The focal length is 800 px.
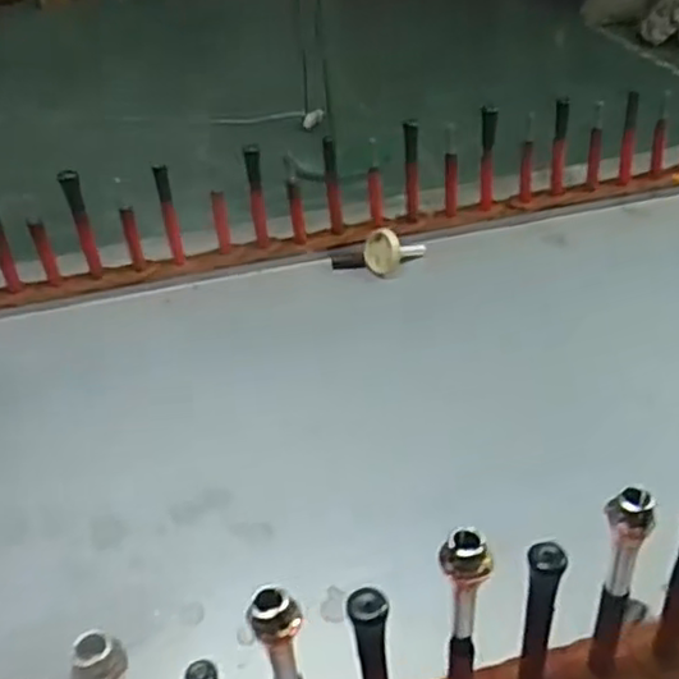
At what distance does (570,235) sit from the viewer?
44.98 inches

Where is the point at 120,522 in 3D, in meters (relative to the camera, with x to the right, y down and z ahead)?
(-0.198, 0.165, 0.729)

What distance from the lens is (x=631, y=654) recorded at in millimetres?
572

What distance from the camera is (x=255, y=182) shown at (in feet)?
3.413

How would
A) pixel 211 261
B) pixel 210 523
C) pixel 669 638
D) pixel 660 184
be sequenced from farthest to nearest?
pixel 660 184 → pixel 211 261 → pixel 210 523 → pixel 669 638

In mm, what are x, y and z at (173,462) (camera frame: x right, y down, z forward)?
(-175, 129, 843)

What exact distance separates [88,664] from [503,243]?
0.865 meters

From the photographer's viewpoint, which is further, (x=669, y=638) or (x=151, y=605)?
(x=151, y=605)

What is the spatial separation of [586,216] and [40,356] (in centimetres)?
76.8

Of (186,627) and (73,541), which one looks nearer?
(186,627)

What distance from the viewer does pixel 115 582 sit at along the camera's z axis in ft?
2.195

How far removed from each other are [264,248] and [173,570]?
1.705 feet

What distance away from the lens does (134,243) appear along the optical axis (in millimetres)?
1033

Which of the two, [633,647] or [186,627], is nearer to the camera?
[633,647]

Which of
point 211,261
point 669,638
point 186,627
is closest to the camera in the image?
point 669,638

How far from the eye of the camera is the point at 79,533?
0.723 metres

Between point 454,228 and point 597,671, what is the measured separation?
69.9cm

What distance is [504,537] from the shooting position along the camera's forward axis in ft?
2.850

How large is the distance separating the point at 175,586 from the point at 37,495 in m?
0.208

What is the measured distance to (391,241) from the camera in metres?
1.044

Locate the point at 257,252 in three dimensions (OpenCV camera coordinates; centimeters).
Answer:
(-11.1, -11.8, 108.1)

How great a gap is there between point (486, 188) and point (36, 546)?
0.761 m

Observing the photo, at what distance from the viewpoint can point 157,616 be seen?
645 mm
